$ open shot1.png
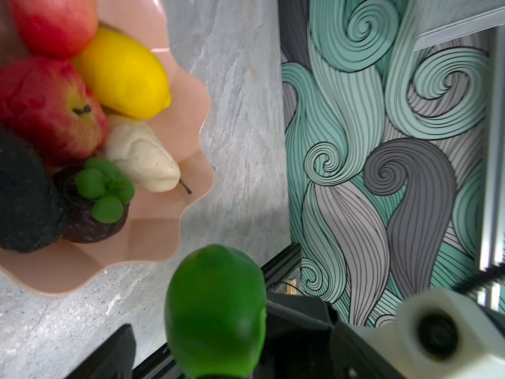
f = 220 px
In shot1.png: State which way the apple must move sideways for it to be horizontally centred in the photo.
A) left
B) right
B
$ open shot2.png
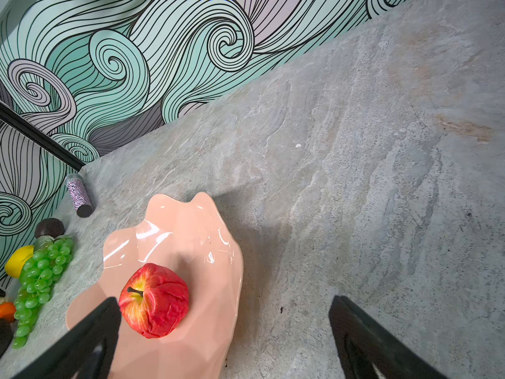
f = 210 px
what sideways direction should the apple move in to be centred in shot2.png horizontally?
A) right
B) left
A
